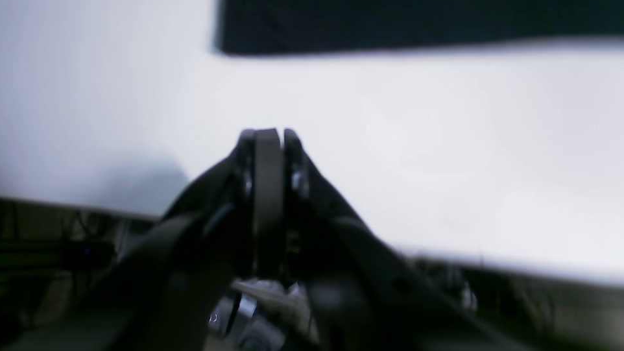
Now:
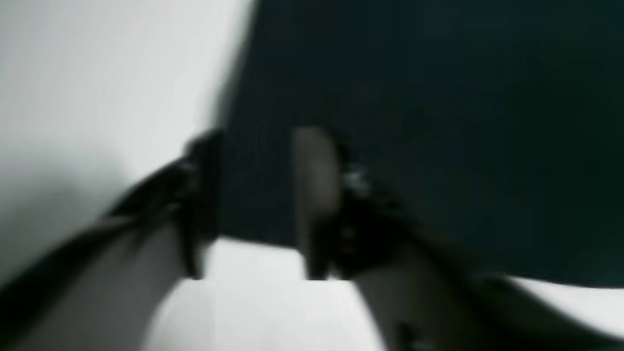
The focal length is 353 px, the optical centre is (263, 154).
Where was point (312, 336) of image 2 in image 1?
[352, 152]
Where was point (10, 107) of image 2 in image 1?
out of view
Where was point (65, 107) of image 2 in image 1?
out of view
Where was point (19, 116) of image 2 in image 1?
out of view
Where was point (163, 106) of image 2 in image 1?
out of view
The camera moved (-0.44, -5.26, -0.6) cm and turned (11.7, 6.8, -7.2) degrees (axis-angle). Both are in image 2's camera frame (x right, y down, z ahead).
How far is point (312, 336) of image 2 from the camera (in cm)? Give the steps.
Same point in image 1: (352, 152)
Lens distortion: small
Corrected for the turn = (352, 152) rotated by (-11.7, -6.8, 7.2) degrees = (305, 233)
Disparity in y = 233 − 336 = -103 px
Pixels from centre = 233 − 154 = 79 px
Depth = (focal length × move down − pixels from centre × move ahead) / disparity = (353 × (-5.26) − 79 × (-0.6)) / (-103) = (-1856.78 − (-47.4)) / (-103) = -1809.38 / (-103) = 17.6 cm
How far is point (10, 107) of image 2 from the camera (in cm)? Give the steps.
Same point in image 1: out of view, so can't triangulate
Estimated depth ≈ 25.4 cm
